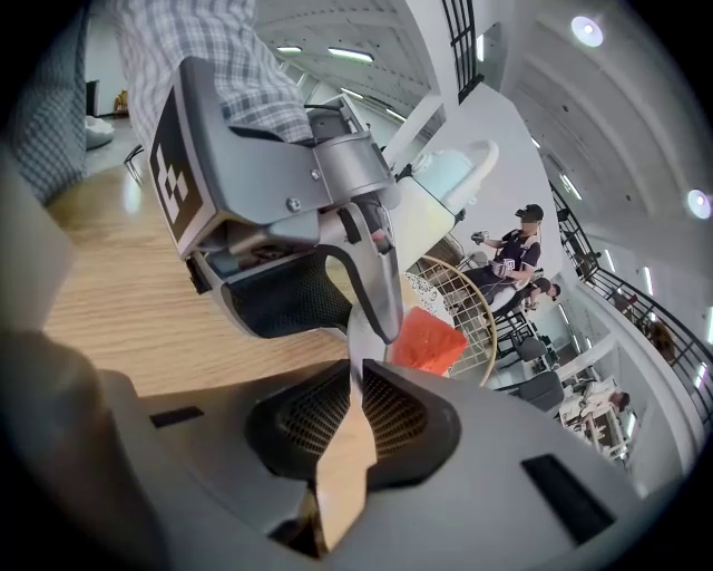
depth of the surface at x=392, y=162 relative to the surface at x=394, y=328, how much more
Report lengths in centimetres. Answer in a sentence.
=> The depth gap between the surface at x=394, y=328 and the farther surface at x=392, y=162 is 265.3 centimeters.
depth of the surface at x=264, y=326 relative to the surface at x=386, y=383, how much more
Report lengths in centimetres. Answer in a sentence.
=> The depth gap between the surface at x=386, y=383 and the farther surface at x=264, y=326 is 3.4 centimeters.
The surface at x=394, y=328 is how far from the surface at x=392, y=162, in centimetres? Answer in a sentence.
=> The 3D distance between the surface at x=392, y=162 and the surface at x=394, y=328 comes to 354.9 centimeters.
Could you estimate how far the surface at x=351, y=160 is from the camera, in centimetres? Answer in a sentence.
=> The distance from the camera to the surface at x=351, y=160 comes out to 8.2 centimeters.
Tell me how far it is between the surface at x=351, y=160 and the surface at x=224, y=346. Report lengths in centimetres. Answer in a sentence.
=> The 3D distance between the surface at x=351, y=160 and the surface at x=224, y=346 comes to 14.4 centimeters.
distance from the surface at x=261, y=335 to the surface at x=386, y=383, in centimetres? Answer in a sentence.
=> The real-world distance between the surface at x=261, y=335 and the surface at x=386, y=383 is approximately 8.1 centimeters.
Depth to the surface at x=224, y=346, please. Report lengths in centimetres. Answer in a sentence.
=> The surface at x=224, y=346 sits 9.5 centimeters from the camera.
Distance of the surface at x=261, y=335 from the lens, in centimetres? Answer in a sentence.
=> In camera coordinates, the surface at x=261, y=335 has a depth of 9.7 centimeters.
